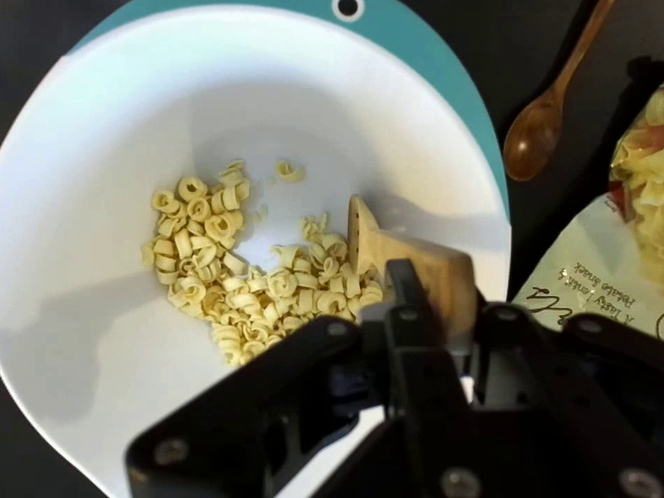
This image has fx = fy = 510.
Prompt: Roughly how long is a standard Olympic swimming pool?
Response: 50 metres

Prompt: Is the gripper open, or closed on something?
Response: Closed on a wooden utensil

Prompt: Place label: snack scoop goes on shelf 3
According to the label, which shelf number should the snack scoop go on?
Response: The snack scoop should go on shelf 3.

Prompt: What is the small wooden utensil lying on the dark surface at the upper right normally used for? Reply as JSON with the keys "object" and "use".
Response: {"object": "wooden spoon", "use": "scooping or stirring food"}

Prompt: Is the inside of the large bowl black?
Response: No, the inside of the bowl is white.

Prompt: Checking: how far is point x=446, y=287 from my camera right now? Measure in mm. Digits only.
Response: 141

